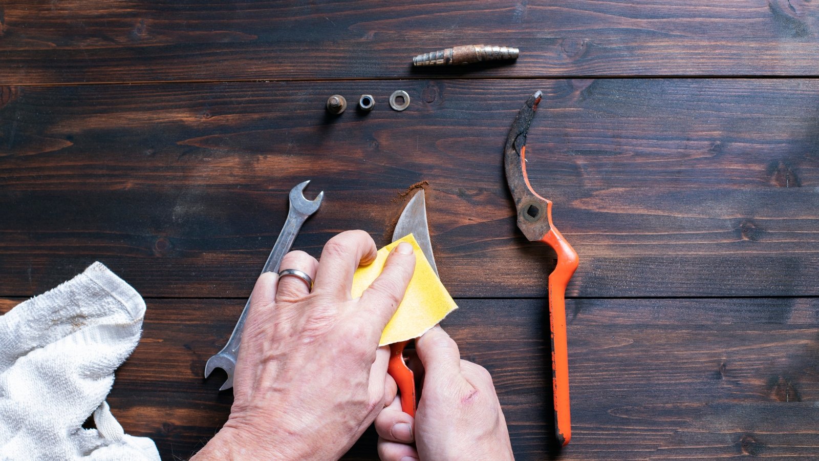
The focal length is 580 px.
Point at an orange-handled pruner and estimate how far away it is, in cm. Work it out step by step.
Position in the image: (555, 241)
Opposite edges: (521, 107), (567, 442)
Apparent span = √((567 - 521)² + (442 - 107)²) = 338 px
Actual span ≈ 19.8 cm
Depth = focal length · actual span / apparent span = 580 · 19.8 / 338 = 34.0 cm
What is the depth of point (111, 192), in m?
0.37
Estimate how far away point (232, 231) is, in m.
0.36
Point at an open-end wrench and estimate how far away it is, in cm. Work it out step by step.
Position in the image: (270, 266)
Opposite edges: (219, 389), (308, 181)
Apparent span = √((308 - 219)² + (389 - 181)²) = 226 px
Actual span ≈ 13.8 cm
Depth = focal length · actual span / apparent span = 580 · 13.8 / 226 = 35.4 cm
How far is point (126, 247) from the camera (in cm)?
36.8
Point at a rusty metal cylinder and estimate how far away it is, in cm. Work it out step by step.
Position in the image: (465, 55)
Opposite edges: (412, 60), (518, 51)
Apparent span = √((518 - 412)² + (60 - 51)²) = 106 px
Actual span ≈ 6.5 cm
Depth = focal length · actual span / apparent span = 580 · 6.5 / 106 = 35.6 cm
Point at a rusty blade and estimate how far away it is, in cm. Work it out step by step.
Position in the image: (520, 179)
Opposite edges: (526, 100), (532, 239)
Apparent span = √((532 - 526)² + (239 - 100)²) = 139 px
Actual span ≈ 8.3 cm
Depth = focal length · actual span / apparent span = 580 · 8.3 / 139 = 34.6 cm
